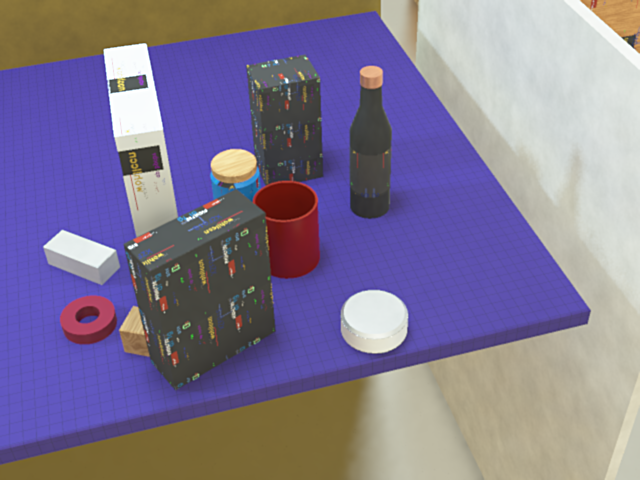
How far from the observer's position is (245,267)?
3.406 feet

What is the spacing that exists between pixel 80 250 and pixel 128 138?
31.9 centimetres

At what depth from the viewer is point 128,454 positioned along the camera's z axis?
2131mm

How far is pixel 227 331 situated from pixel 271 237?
156 mm

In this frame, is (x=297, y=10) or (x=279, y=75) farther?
(x=297, y=10)

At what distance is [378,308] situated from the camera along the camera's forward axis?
1120 millimetres

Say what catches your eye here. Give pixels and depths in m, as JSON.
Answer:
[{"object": "block", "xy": [82, 257], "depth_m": 1.210}]

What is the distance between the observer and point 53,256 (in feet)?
4.044

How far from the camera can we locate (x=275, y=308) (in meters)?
1.174

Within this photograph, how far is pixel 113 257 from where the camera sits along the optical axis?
1221 millimetres

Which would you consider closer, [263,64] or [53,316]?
[53,316]

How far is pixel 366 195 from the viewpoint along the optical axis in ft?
4.199

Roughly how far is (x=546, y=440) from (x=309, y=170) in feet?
2.329

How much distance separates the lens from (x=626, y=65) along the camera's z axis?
3.748ft

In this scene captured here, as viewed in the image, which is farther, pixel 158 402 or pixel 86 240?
pixel 86 240

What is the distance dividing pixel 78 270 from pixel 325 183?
0.398 meters

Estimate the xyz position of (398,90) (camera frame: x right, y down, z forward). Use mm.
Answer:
(140, -267, 1573)

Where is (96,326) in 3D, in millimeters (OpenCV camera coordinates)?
(-287, 111, 1133)
